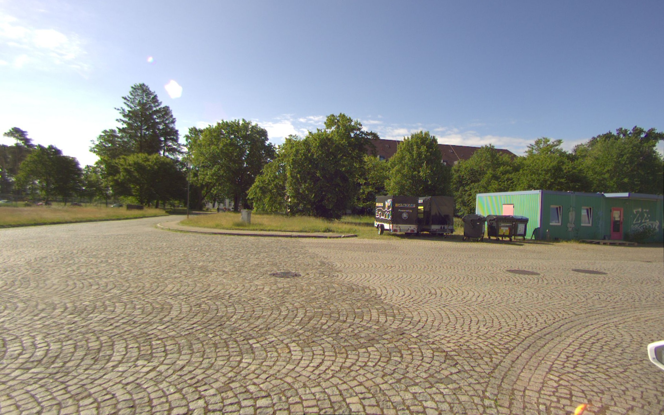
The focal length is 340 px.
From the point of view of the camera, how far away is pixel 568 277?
27.5 ft

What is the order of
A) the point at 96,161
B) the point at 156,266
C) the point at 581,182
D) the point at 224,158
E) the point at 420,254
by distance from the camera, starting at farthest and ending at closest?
1. the point at 96,161
2. the point at 224,158
3. the point at 581,182
4. the point at 420,254
5. the point at 156,266

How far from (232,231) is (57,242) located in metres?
8.86

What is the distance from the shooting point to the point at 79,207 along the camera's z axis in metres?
36.7

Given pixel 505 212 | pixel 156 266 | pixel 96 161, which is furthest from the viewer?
pixel 96 161

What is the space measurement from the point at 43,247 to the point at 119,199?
69.3 meters

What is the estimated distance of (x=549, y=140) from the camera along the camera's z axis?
2909 inches

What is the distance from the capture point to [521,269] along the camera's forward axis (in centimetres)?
941

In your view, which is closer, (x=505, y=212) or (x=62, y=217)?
(x=505, y=212)

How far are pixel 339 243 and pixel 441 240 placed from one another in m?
5.94

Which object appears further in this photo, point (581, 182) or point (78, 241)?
point (581, 182)

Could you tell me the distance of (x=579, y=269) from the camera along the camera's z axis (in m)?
9.61

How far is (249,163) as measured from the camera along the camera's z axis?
224ft

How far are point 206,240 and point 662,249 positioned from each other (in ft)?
70.3

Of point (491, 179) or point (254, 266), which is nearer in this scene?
point (254, 266)

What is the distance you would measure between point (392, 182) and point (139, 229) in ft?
111

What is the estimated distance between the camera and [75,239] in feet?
41.2

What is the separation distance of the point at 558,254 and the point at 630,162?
155 ft

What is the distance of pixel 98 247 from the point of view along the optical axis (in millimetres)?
10591

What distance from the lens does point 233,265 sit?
8364mm

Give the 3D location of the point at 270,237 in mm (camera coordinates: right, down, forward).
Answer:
(-3114, 1277, 16628)

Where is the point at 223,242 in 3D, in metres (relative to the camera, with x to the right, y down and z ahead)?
(-4.32, 1.21, 13.30)

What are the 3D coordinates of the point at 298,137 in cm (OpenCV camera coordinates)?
(-435, -848, 4154)
